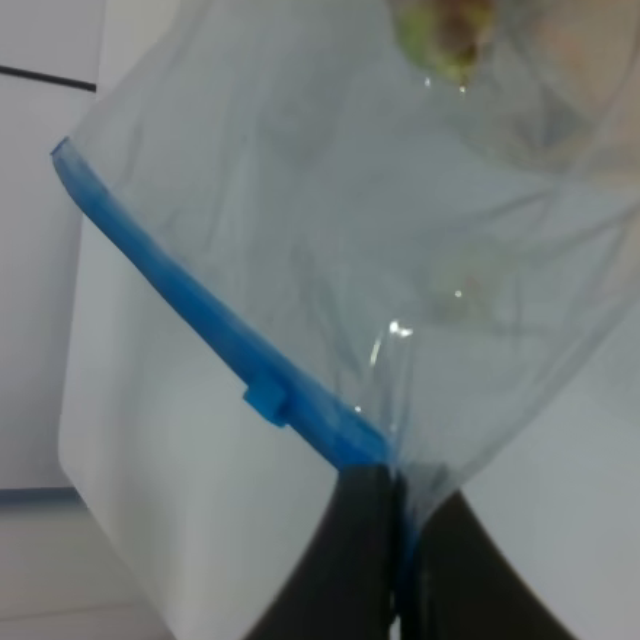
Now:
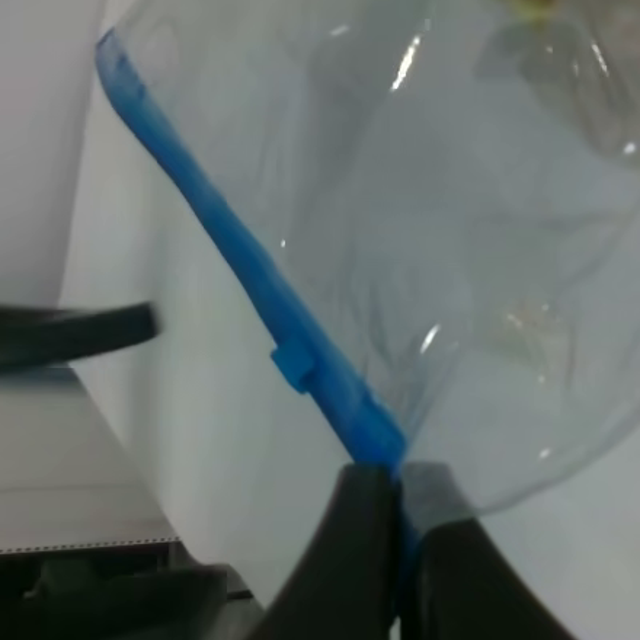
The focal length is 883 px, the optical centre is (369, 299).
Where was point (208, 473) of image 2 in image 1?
[208, 582]
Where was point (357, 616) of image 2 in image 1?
on the gripper
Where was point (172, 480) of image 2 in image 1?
[173, 592]
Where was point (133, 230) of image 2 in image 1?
[121, 343]
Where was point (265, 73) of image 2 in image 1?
[235, 185]
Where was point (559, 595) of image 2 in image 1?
out of view
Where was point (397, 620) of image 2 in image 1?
on the gripper
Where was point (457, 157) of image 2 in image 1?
[417, 255]
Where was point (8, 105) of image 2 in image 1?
out of view
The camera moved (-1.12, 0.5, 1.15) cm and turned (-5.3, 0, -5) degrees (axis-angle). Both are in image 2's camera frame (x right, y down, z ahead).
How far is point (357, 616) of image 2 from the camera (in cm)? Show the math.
In image 1: it moves with the camera, so can't triangulate
Estimated depth ≈ 8.1 cm
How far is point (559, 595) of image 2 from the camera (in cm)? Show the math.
In image 1: out of view, so can't triangulate
Estimated depth ≈ 25.9 cm
